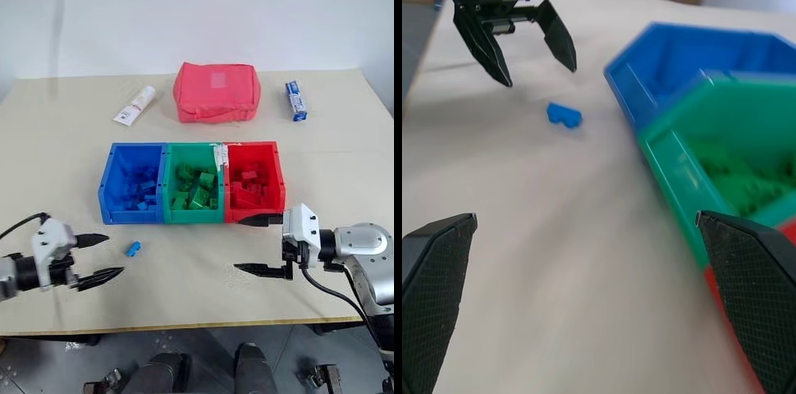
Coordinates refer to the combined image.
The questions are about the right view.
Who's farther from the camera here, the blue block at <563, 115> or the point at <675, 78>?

The point at <675, 78>

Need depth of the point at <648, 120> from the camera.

Roughly 9.9 inches

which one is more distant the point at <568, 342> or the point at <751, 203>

The point at <751, 203>

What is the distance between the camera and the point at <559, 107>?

Roughly 11.5 inches

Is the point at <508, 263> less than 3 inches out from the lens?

No

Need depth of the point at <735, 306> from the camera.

Roughly 3.3 inches

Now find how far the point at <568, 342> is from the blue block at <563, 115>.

Roughly 7.6 inches

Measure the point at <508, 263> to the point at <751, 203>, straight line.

Roughly 6.3 inches

